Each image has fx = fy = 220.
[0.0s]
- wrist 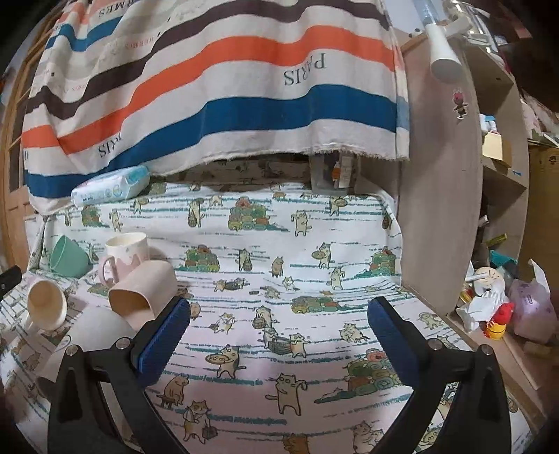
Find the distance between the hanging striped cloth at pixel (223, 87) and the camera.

about 29.8 cm

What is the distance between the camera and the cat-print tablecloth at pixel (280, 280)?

about 41.7 cm

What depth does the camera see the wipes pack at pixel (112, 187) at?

about 34.7 cm

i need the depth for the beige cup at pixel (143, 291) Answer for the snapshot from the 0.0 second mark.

about 20.9 cm

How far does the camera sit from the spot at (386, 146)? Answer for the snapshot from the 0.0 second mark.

about 32.3 cm

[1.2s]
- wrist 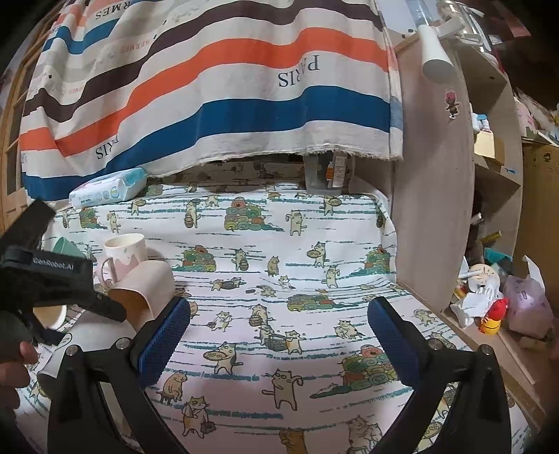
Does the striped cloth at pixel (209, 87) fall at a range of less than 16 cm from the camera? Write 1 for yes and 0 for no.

0

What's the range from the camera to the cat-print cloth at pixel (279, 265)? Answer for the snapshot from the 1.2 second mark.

about 42.9 cm

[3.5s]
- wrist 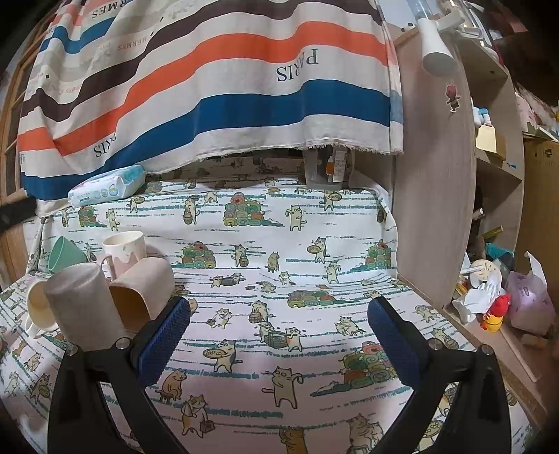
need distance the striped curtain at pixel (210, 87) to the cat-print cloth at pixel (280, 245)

about 32.6 cm

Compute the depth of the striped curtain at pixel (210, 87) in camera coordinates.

about 29.6 cm

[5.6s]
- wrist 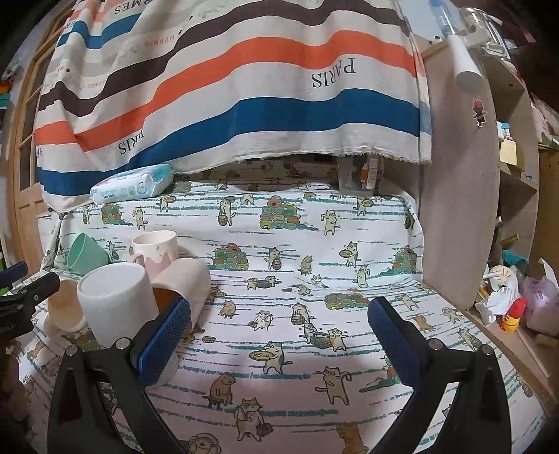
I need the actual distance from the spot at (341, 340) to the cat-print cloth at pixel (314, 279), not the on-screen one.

about 19.2 cm

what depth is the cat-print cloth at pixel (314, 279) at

about 42.3 cm

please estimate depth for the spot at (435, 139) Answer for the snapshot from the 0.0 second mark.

about 26.3 cm

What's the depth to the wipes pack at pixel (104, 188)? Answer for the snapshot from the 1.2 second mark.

about 34.6 cm

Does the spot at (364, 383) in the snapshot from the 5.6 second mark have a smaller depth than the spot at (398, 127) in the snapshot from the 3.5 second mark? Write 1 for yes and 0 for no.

1

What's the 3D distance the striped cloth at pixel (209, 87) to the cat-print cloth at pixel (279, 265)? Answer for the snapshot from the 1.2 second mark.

about 37.0 cm

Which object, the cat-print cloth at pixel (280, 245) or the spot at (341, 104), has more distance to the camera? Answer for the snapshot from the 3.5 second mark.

the cat-print cloth at pixel (280, 245)

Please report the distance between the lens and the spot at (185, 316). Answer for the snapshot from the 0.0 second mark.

about 9.9 cm

